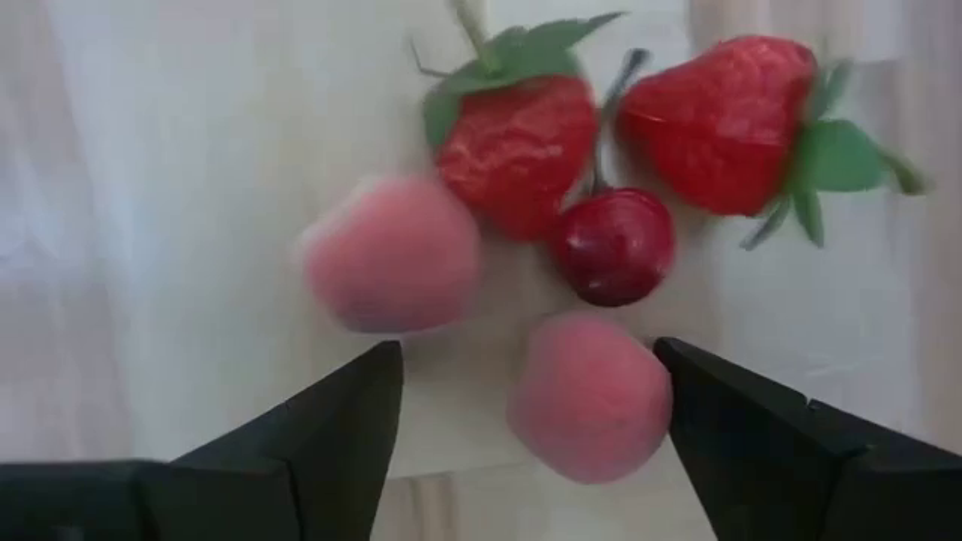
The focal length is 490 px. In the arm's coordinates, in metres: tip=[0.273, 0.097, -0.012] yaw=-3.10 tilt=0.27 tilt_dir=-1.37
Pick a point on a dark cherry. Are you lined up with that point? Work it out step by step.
Dark cherry: pixel (617, 245)
Spot straight below the gripper: (529, 356)
Gap right in the image ≈ 0.015 m
Gap up in the image ≈ 0.025 m
Image right, in the arm's axes = (cos(yaw), sin(yaw)) = (cos(-3.10), sin(-3.10)) = (-0.999, -0.042)
Image up, in the arm's axes = (-sin(yaw), cos(yaw)) = (0.042, -0.999)
Move = gap right × image right + gap up × image up = 0.015 × (-0.999, -0.042) + 0.025 × (0.042, -0.999) = (-0.014, -0.026) m
Target = tip + move = (0.273, 0.097) + (-0.014, -0.026) = (0.259, 0.071) m
Length of the move = √((-0.014)² + (-0.026)²) = 0.030 m
Lined up (within 0.02 m)? 0.030 ≥ 0.02, so no
